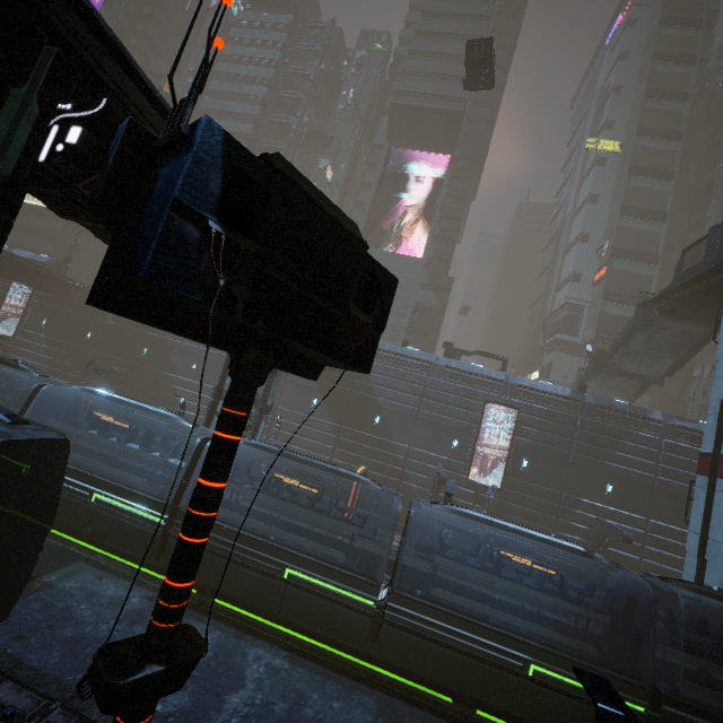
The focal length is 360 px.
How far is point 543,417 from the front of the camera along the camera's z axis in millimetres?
28703

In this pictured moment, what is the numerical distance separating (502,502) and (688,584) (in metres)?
16.5

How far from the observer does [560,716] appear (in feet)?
36.0

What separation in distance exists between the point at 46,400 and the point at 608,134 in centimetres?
7062

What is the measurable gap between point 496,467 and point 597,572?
30.9 feet

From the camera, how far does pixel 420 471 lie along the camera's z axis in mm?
29281

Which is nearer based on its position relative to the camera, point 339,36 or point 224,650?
point 224,650

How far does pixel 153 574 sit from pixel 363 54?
216ft

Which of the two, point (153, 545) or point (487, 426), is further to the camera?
point (487, 426)

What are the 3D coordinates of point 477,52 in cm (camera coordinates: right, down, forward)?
(767, -2046, 2394)

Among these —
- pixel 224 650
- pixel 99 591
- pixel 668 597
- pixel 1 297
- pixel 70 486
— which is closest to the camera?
pixel 224 650

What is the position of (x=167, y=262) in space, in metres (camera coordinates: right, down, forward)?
(-1.34, -0.68, 2.49)

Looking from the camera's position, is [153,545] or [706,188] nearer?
[153,545]

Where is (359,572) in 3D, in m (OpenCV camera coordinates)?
(-0.07, 8.43, 14.46)

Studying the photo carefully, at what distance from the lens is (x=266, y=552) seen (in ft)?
42.5

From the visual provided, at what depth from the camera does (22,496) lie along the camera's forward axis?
900 cm

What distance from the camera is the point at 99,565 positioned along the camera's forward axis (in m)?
14.3

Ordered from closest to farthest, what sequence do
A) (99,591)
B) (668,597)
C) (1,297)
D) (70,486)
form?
1. (99,591)
2. (70,486)
3. (668,597)
4. (1,297)

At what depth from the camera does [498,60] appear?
167 feet

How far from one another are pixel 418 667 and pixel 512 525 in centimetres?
553

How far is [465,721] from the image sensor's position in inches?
465

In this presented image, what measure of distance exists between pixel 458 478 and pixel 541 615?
15.9m

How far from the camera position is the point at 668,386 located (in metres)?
55.5
